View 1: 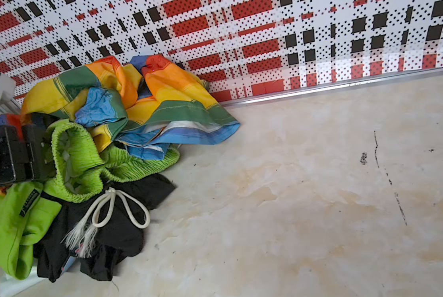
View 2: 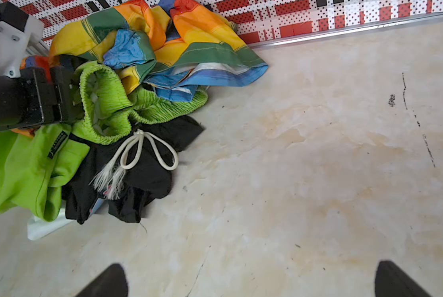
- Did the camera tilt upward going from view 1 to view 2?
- No
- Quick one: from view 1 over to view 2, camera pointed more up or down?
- Down
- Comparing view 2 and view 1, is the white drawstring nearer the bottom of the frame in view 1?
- Yes
